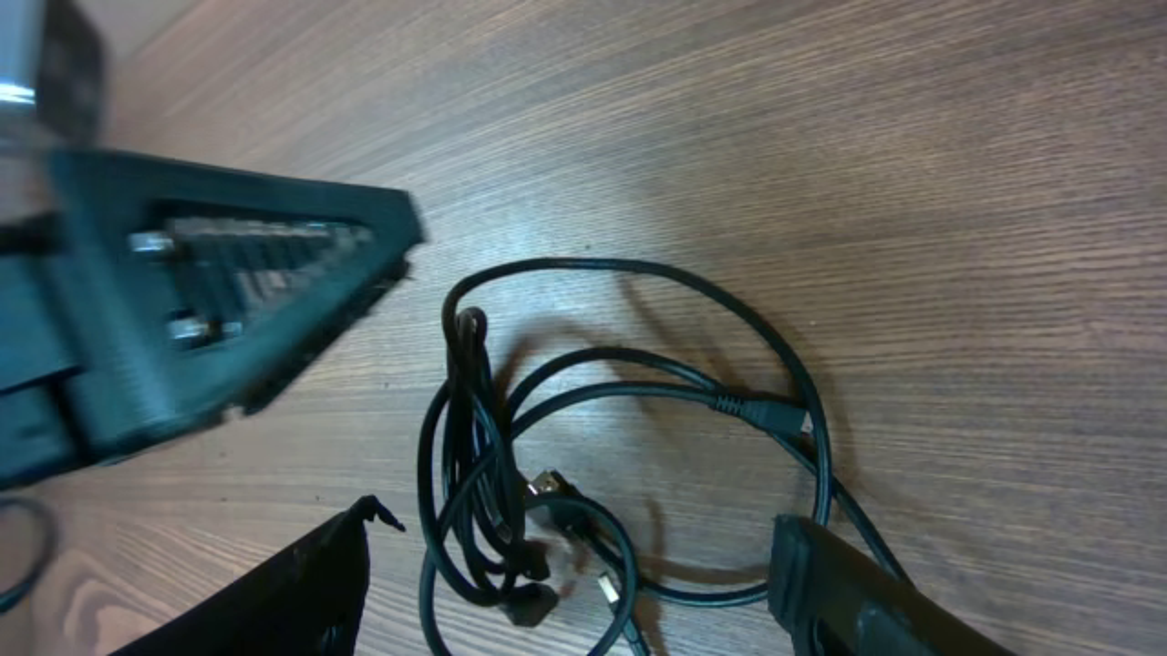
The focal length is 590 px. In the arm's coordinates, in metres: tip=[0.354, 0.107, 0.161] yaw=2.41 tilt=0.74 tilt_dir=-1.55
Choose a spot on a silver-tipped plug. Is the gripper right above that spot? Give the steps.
Silver-tipped plug: pixel (546, 491)
Where the gripper would land: (799, 448)
Error right in the picture ≈ -0.125 m
Error up in the picture ≈ -0.030 m
Picture right, in the arm's axes = (cos(yaw), sin(yaw)) = (cos(2.41), sin(2.41)) = (-0.744, 0.668)
Picture up, in the arm's axes = (-sin(yaw), cos(yaw)) = (-0.668, -0.744)
Move = error right × picture right + error up × picture up = -0.125 × (-0.744, 0.668) + (-0.030) × (-0.668, -0.744) = (0.113, -0.061) m
New position = tip + move = (0.354, 0.107) + (0.113, -0.061) = (0.467, 0.046) m
Length of the move = √(0.113² + (-0.061)²) = 0.128 m
Lined up (within 0.02 m)? 0.128 ≥ 0.02, so no
